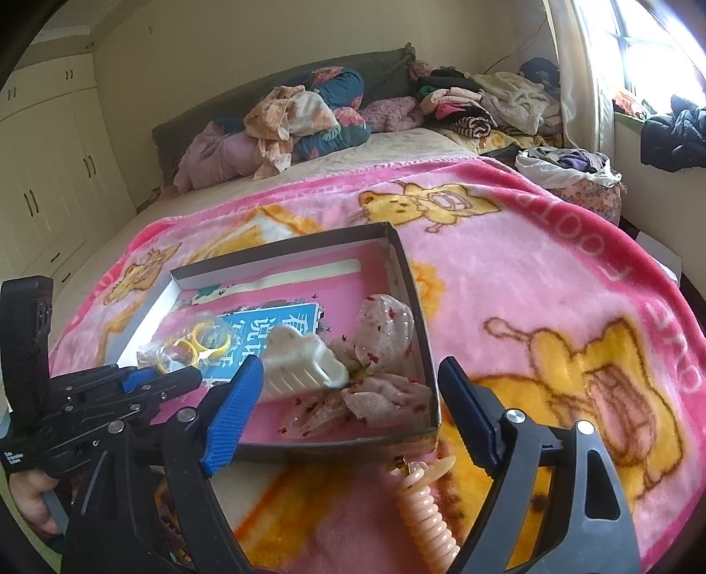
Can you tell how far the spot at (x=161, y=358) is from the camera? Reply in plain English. The distance from the camera to the spot at (x=161, y=358) is 0.18 m.
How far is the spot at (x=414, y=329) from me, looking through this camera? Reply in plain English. The spot at (x=414, y=329) sits 0.15 m from the camera.
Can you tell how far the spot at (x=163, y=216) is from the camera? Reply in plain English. The spot at (x=163, y=216) sits 1.01 m from the camera.
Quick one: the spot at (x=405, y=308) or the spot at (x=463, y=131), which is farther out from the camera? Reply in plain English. Measured from the camera, the farther of the spot at (x=463, y=131) and the spot at (x=405, y=308) is the spot at (x=463, y=131).
